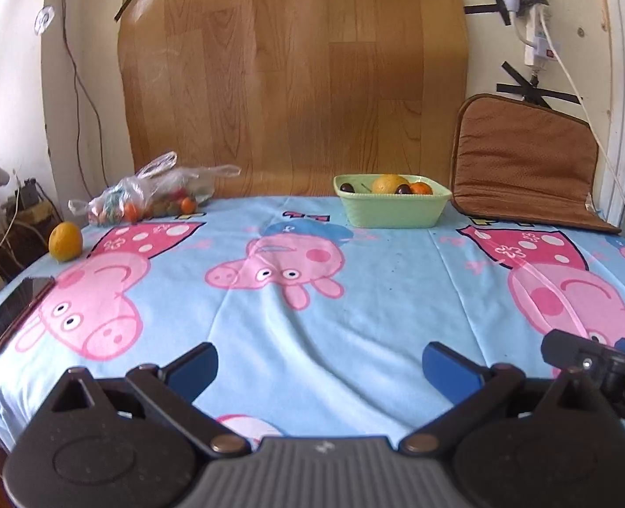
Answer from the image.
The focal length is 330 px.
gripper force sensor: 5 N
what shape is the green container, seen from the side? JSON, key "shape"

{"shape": "rectangular with sides tapering toward the base"}

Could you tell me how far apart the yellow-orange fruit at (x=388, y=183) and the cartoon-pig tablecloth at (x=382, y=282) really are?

21.7 cm

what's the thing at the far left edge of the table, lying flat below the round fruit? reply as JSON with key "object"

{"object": "smartphone"}

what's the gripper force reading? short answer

5 N

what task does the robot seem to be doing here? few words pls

sorting or picking up fruit

